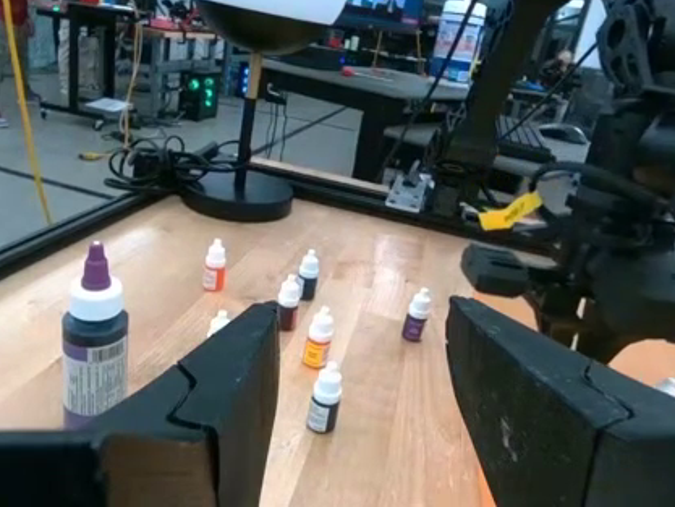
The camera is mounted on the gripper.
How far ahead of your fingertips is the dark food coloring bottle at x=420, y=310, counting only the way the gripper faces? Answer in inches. 12.0
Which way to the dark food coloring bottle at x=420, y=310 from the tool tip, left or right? right
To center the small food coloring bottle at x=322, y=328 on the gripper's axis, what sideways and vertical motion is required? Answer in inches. left: 0.1 / down: 6.1
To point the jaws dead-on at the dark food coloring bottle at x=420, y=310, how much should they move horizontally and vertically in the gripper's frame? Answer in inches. right: 3.3 / down: 6.8
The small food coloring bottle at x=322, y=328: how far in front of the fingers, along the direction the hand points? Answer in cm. 24.9
